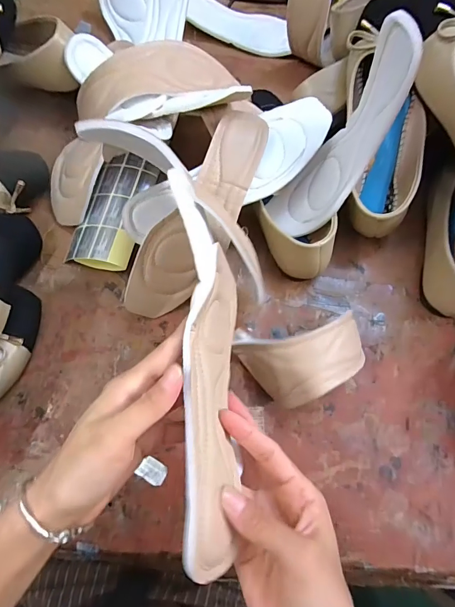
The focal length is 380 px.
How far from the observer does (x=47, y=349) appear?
401mm

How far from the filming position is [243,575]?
250mm

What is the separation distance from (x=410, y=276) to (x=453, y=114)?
0.165 meters

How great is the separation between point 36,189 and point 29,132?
8.2 cm

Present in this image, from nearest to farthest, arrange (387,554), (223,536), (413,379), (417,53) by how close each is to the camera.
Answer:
(223,536) → (417,53) → (387,554) → (413,379)

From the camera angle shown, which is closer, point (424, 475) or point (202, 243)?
point (202, 243)

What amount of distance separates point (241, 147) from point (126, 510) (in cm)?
37.0

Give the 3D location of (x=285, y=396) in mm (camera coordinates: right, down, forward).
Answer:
(54, 87, 357)

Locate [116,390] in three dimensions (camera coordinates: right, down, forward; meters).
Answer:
(-0.070, 0.055, 0.241)

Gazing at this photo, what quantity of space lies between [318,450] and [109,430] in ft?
0.785

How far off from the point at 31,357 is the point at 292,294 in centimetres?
28.6

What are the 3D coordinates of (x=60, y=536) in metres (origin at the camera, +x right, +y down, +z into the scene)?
(-0.094, 0.131, 0.216)

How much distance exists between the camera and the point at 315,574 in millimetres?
212

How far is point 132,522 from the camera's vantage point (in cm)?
36.0

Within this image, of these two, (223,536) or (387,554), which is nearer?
(223,536)

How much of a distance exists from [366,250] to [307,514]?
11.90 inches

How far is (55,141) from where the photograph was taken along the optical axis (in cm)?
48.1

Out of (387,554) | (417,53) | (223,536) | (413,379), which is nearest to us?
(223,536)

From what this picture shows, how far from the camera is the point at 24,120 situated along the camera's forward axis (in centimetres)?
45.6

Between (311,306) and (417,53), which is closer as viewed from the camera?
(417,53)

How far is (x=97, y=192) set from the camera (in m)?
0.437

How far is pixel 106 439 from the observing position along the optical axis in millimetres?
212

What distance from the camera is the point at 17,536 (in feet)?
0.702
